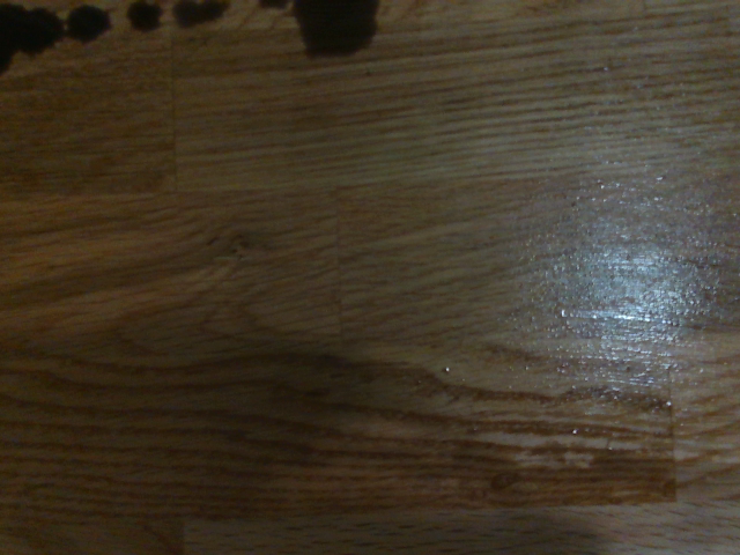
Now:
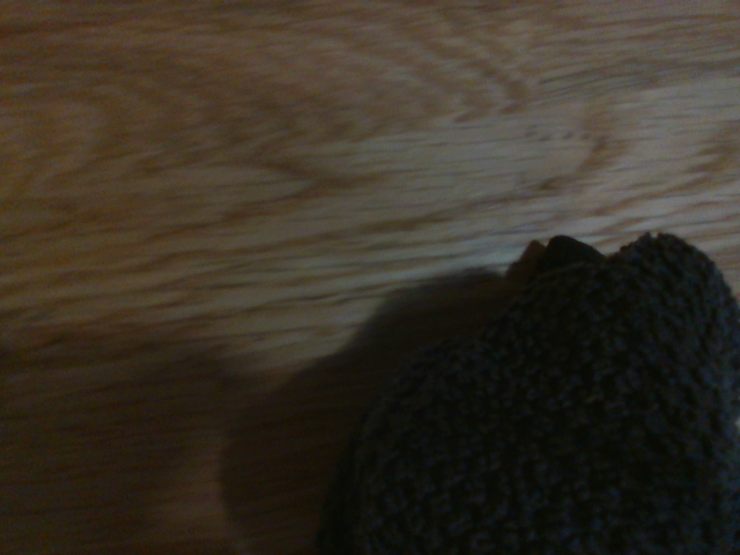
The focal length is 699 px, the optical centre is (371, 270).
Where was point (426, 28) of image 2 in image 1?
out of view
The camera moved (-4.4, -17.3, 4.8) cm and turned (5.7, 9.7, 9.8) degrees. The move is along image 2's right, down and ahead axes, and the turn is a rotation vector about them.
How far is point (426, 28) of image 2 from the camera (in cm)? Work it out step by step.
Same point in image 1: out of view, so can't triangulate
Depth by eye ≈ 19.4 cm
